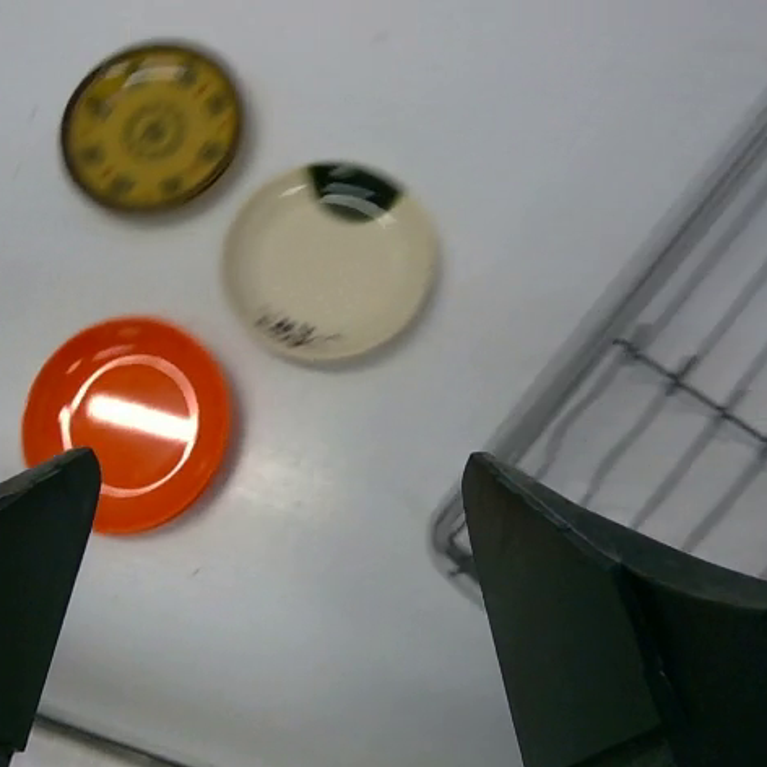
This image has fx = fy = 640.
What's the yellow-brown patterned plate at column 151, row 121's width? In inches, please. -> It's about 6.0 in across.
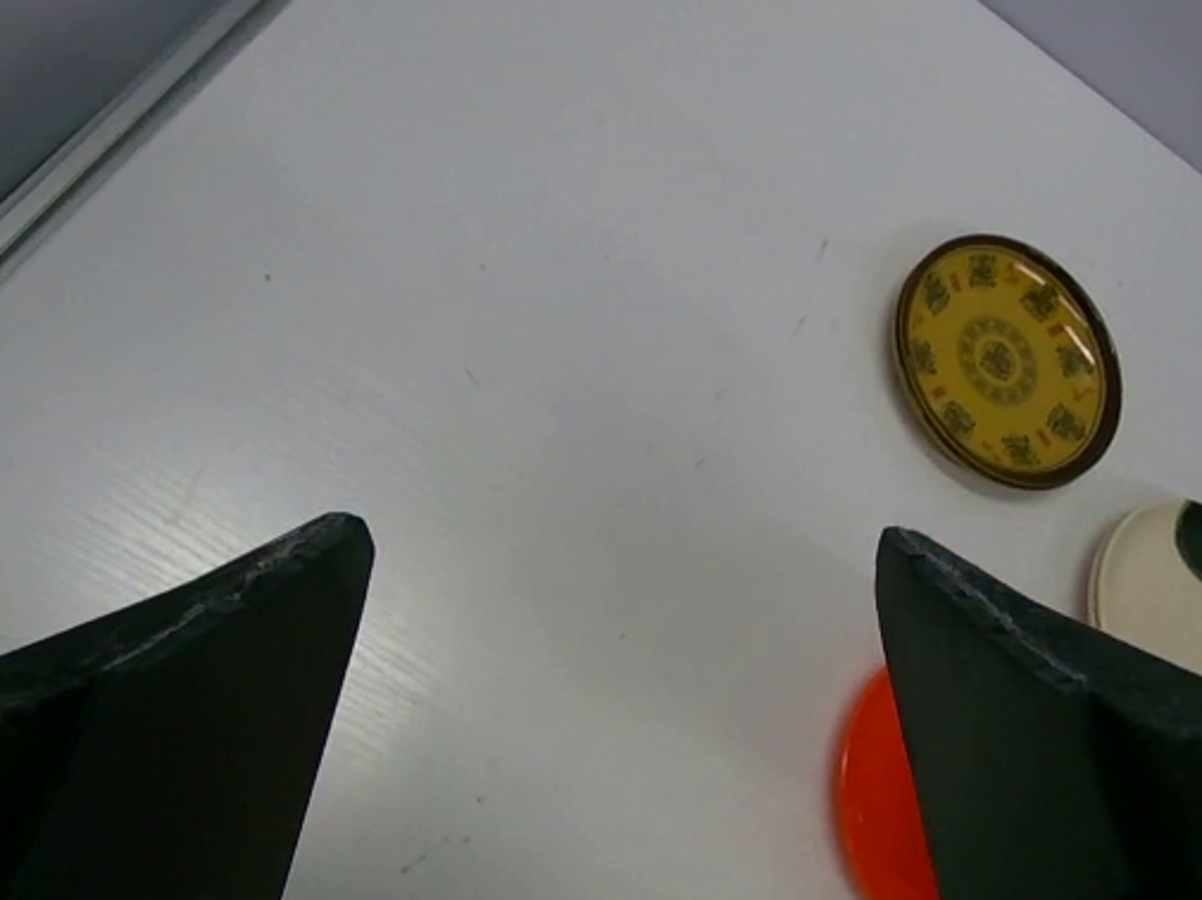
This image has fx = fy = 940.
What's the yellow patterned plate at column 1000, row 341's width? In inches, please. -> It's about 5.9 in across.
